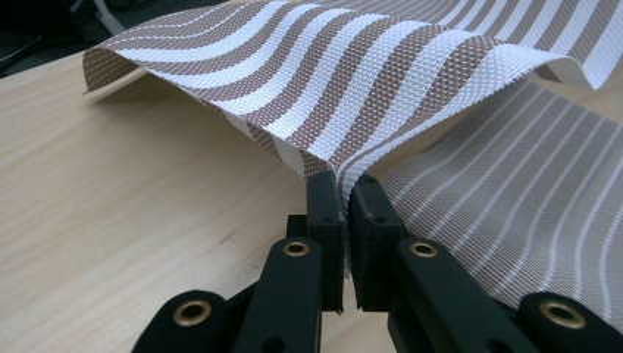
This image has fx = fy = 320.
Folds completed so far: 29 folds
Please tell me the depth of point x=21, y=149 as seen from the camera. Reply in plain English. The estimated depth of point x=21, y=149 from the camera is 9.2in.
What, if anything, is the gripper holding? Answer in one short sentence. The gripper is pinching a striped piece of woven material.
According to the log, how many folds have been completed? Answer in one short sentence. 29 folds have been completed so far.
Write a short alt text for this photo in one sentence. A black gripper lifts a striped woven cloth above a pale wooden surface.
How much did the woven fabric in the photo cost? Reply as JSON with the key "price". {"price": "can't tell from the photo"}
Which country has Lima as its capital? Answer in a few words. Peru
